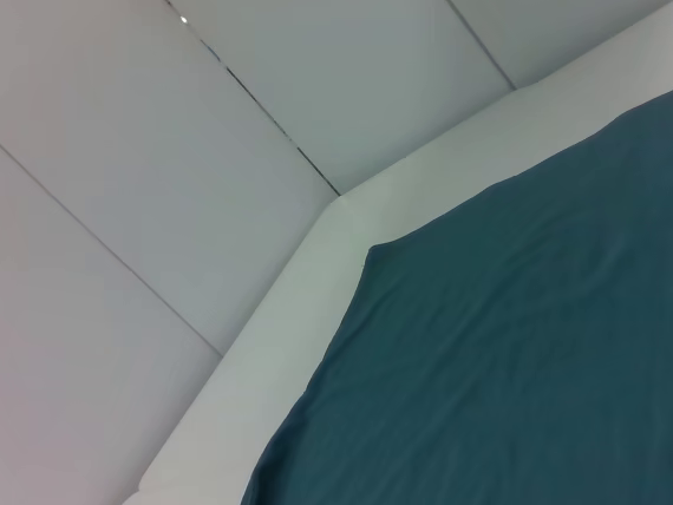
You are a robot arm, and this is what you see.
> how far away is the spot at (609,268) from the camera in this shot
0.498 m
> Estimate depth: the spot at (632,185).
0.557 m
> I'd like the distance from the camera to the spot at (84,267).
0.939 m
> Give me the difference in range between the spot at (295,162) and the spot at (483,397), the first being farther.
0.749 m
